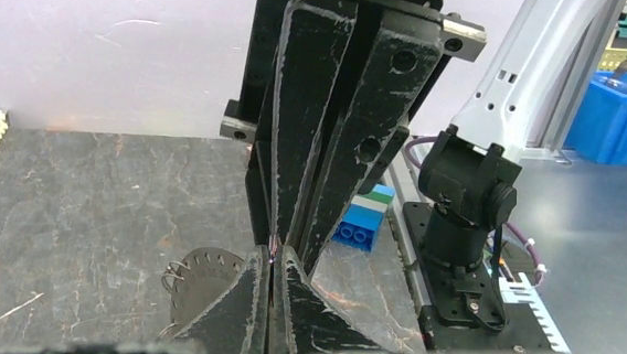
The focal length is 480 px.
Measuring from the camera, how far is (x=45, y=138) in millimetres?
699

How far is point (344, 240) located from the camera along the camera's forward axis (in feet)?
1.82

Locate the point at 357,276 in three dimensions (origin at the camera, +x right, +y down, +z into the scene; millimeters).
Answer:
(46, 107, 512)

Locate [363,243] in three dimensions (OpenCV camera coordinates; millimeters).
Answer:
(56, 76, 551)

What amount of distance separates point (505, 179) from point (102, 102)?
61.1 cm

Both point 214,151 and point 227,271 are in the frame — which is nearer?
point 227,271

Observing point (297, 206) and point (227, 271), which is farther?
point (227, 271)

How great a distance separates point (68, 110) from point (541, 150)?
0.77m

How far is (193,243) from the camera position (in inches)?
20.81

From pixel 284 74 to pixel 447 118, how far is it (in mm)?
685

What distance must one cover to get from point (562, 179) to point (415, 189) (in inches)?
9.27

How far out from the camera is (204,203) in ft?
1.96

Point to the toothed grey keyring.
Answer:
(206, 265)

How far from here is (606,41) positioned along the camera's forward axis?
0.72 meters

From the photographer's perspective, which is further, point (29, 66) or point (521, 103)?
point (29, 66)

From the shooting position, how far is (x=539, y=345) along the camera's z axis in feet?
1.49

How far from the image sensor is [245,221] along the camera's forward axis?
573mm

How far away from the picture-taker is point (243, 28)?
27.80 inches
